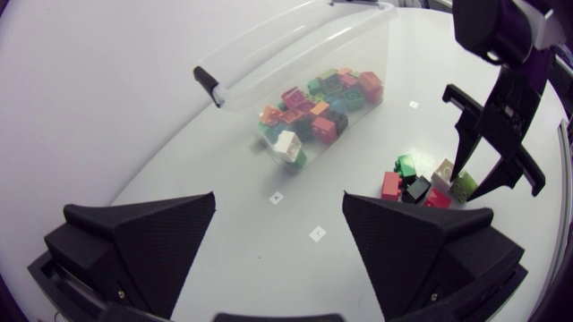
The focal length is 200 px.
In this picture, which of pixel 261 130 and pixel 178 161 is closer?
pixel 261 130

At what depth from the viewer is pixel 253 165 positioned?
1.154 feet

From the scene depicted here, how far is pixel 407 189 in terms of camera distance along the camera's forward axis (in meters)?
0.201

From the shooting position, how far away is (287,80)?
0.582ft

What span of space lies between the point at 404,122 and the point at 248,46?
294 mm

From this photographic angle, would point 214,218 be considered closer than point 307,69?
No

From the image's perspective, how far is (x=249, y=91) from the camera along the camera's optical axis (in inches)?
6.62

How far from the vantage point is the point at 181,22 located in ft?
1.344

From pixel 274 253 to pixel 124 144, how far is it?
483 mm

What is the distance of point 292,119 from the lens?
0.235 meters

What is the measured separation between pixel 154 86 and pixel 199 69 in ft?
0.974

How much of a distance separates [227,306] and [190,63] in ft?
1.790

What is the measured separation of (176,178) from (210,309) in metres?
0.286

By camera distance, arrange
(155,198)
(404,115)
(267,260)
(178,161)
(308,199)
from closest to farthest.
(267,260) < (308,199) < (404,115) < (155,198) < (178,161)

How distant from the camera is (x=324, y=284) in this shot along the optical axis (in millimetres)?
195

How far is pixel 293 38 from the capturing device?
1.129ft

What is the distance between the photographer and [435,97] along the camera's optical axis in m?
0.297

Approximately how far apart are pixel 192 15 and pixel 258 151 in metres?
0.402

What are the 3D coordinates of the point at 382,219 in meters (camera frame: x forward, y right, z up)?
(0.064, 0.038, -0.027)

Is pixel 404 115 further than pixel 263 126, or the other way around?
pixel 404 115

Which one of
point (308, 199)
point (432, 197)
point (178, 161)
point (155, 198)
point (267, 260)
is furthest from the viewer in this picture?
point (178, 161)

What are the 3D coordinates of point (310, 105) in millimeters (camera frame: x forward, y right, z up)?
(237, 38, 49)

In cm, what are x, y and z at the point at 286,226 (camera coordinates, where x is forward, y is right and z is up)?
(26.2, 1.2, -11.0)
